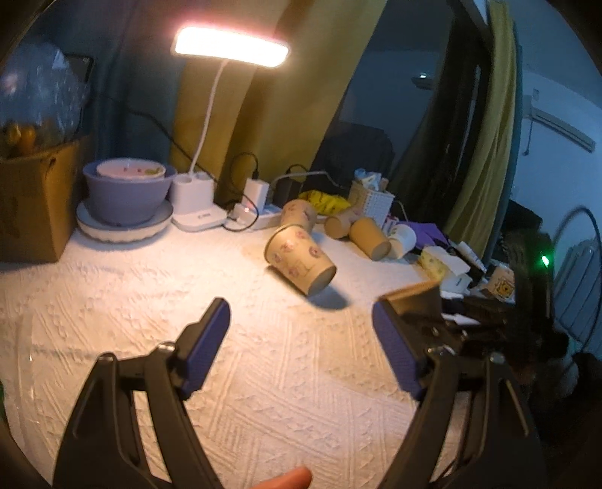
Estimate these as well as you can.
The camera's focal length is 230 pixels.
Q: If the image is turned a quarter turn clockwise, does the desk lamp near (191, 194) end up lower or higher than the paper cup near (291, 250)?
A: Higher
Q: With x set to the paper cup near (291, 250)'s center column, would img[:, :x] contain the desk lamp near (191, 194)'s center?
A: Yes
